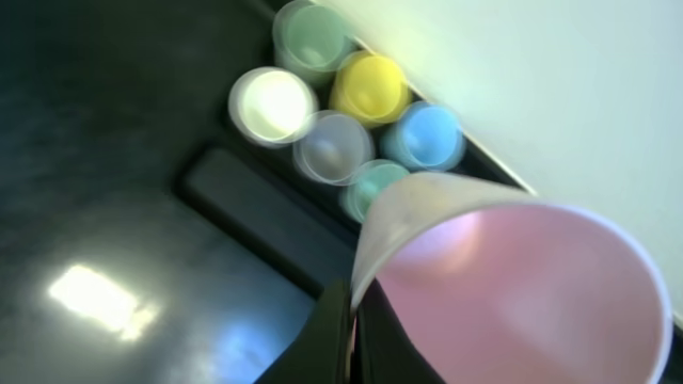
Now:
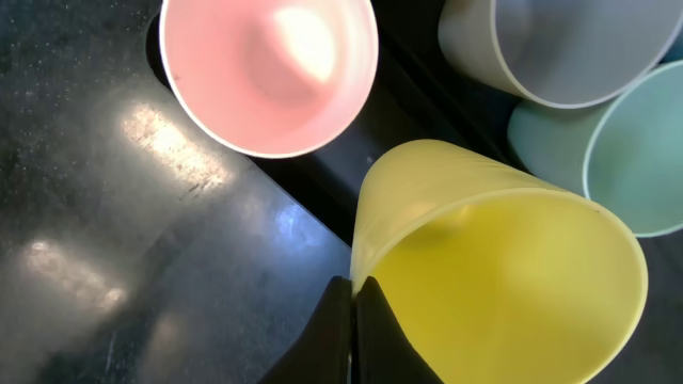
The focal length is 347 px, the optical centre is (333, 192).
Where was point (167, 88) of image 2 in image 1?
[153, 206]
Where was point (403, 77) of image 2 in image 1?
[278, 187]
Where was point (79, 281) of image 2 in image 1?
[89, 333]
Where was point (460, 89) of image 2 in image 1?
[308, 189]
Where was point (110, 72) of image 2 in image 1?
[122, 202]
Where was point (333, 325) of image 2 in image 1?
on the gripper
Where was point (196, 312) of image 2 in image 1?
[168, 345]
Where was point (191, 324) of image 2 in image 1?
[165, 355]
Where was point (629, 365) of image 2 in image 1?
hidden
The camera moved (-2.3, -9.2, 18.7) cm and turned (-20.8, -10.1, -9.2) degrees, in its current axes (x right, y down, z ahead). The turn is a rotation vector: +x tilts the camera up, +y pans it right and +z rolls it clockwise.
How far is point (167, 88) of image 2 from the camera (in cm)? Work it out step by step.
In image 1: (153, 206)
Lens distortion: small
Corrected for the turn = (153, 206) rotated by (20.8, 10.1, 9.2) degrees = (226, 55)
Shift in x = 226 - 167 = 59 px
Pixels from centre = 226 - 333 = -107 px
Depth = (focal length * move right - pixels from centre * move ahead) / shift = (347 * (-2.3) - (-107) * 18.7) / 59 = (-798.1 - (-2000.9)) / 59 = 1202.8 / 59 = 20.4 cm
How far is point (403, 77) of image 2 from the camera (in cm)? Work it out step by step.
In image 1: (278, 187)
Lens distortion: small
Corrected for the turn = (278, 187) rotated by (20.8, 10.1, 9.2) degrees = (350, 51)
Shift in x = 350 - 403 = -53 px
Pixels from centre = 350 - 333 = 17 px
Depth = (focal length * move right - pixels from centre * move ahead) / shift = (347 * (-2.3) - 17 * 18.7) / (-53) = (-798.1 - 317.9) / (-53) = -1116 / (-53) = 21.1 cm
